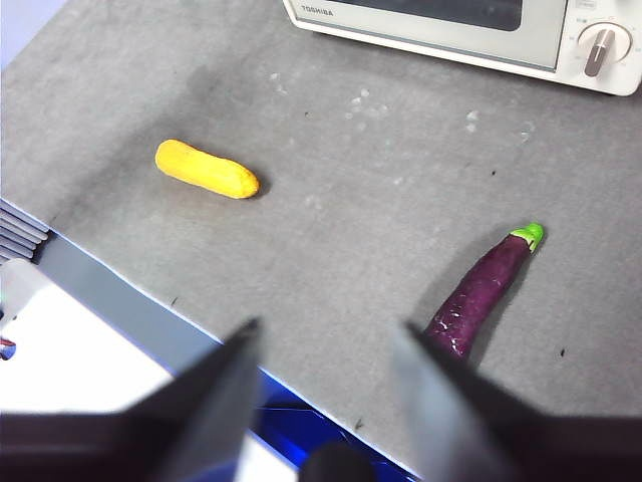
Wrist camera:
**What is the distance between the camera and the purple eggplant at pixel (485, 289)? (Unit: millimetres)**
It's 340 millimetres away.

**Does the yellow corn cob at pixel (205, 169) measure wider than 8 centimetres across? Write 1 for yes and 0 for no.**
0

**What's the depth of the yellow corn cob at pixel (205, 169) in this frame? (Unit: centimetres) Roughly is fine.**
Close to 47 centimetres.

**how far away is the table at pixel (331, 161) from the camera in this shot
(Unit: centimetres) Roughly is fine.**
47 centimetres.

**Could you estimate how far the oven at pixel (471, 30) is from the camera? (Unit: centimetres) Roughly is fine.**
Approximately 41 centimetres.

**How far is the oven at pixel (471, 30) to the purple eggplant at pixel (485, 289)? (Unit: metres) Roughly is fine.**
I'd say 0.24 metres.

